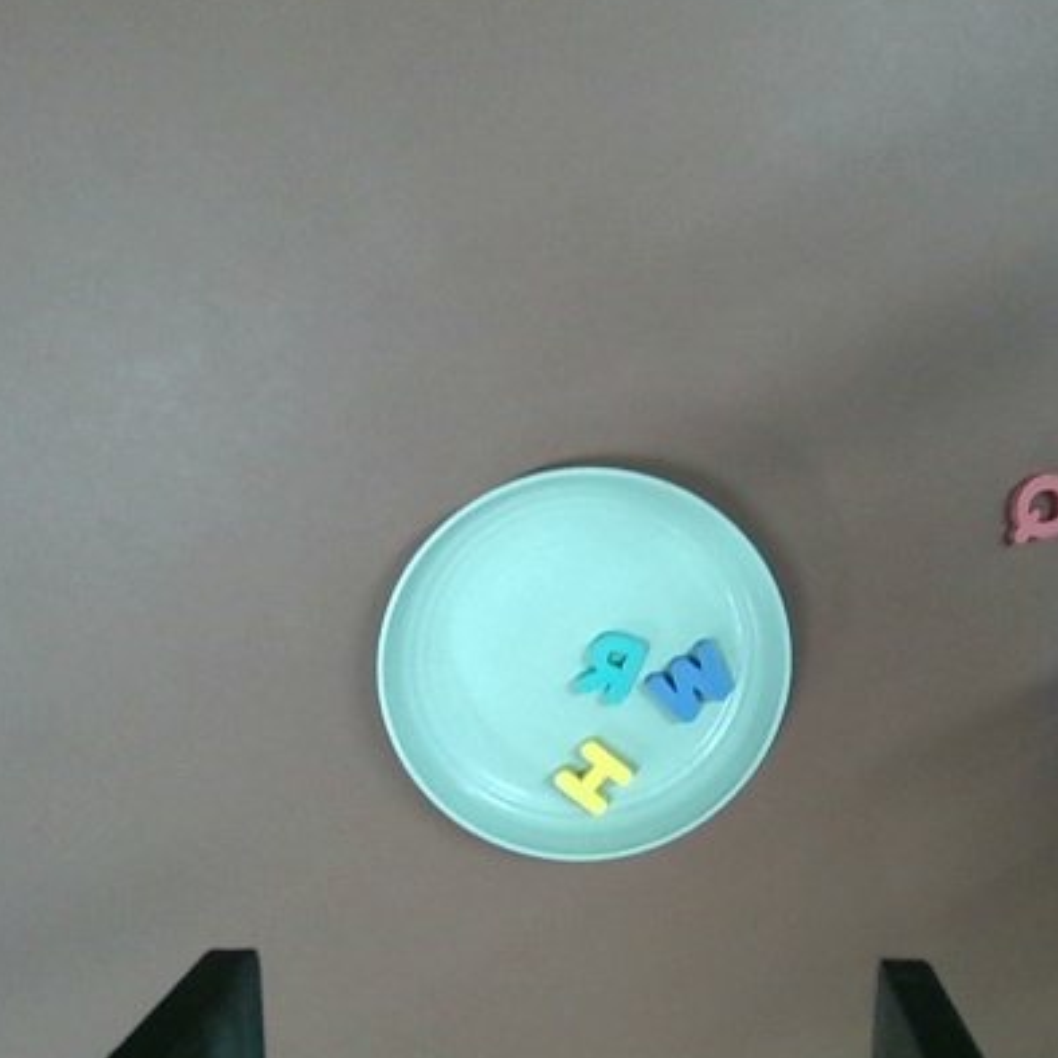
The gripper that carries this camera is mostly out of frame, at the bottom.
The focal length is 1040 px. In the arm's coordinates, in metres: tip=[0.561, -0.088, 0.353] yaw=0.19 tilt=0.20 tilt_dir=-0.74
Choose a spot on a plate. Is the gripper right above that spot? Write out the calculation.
Plate: pixel (524, 613)
Going straight down, the gripper lands at: (529, 572)
Error right in the image ≈ -0.002 m
Error up in the image ≈ -0.021 m
Image right, in the arm's axes = (cos(yaw), sin(yaw)) = (cos(0.19), sin(0.19)) = (0.982, 0.189)
Image up, in the arm's axes = (-sin(yaw), cos(yaw)) = (-0.189, 0.982)
Move = error right · image right + error up · image up = -0.002 · (0.982, 0.189) + (-0.021) · (-0.189, 0.982) = (0.002, -0.021) m
New position = tip + move = (0.561, -0.088) + (0.002, -0.021) = (0.563, -0.109) m
Length of the move = √(0.002² + (-0.021)²) = 0.021 m
Lined up (within 0.02 m)? 0.021 ≥ 0.02, so no
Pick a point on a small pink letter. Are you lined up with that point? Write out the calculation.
Small pink letter: pixel (1037, 519)
Going straight down, the gripper lands at: (529, 572)
Error right in the image ≈ 0.260 m
Error up in the image ≈ 0.016 m
Image right, in the arm's axes = (cos(yaw), sin(yaw)) = (cos(0.19), sin(0.19)) = (0.982, 0.189)
Image up, in the arm's axes = (-sin(yaw), cos(yaw)) = (-0.189, 0.982)
Move = error right · image right + error up · image up = 0.260 · (0.982, 0.189) + 0.016 · (-0.189, 0.982) = (0.252, 0.065) m
New position = tip + move = (0.561, -0.088) + (0.252, 0.065) = (0.813, -0.023) m
Length of the move = √(0.252² + 0.065²) = 0.260 m
Lined up (within 0.02 m)? 0.260 ≥ 0.02, so no
